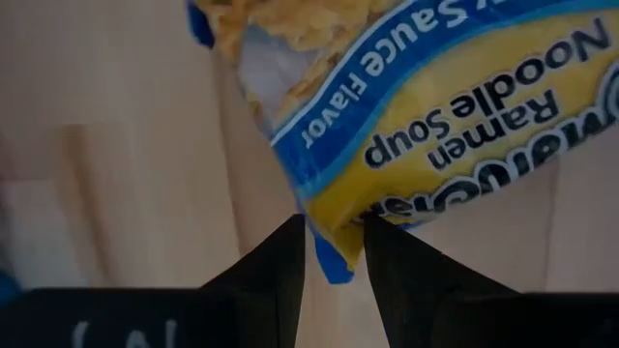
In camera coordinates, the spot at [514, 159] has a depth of 9cm.
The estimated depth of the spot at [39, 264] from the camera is 17cm.
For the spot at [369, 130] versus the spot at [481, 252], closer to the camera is the spot at [369, 130].
